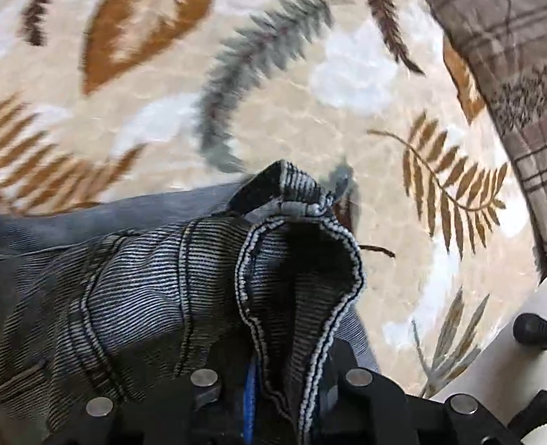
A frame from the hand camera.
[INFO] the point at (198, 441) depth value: 0.065 m
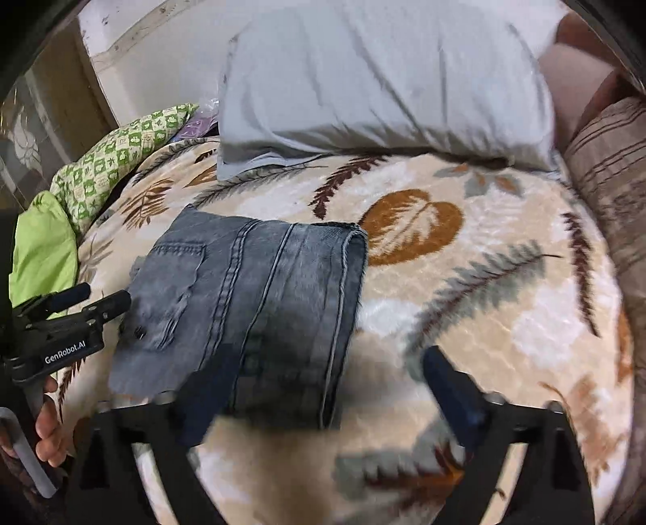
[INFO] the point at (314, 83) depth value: 0.296 m
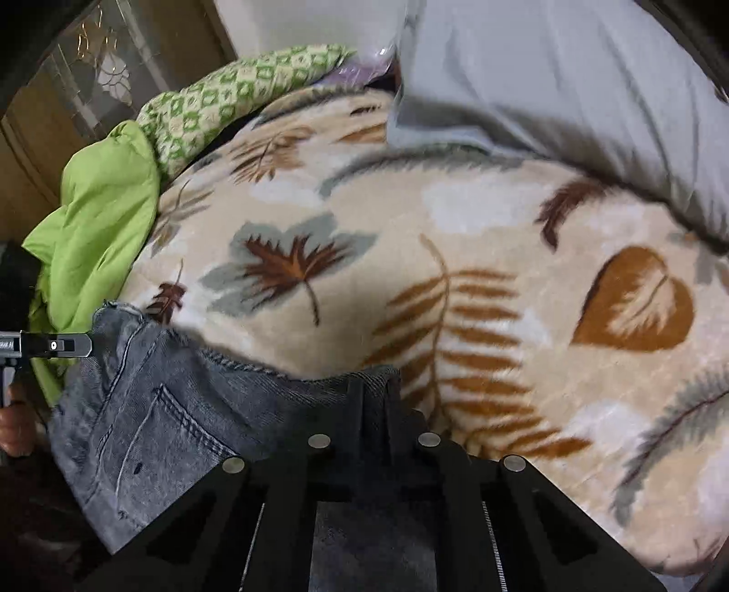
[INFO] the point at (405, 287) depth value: 0.199 m
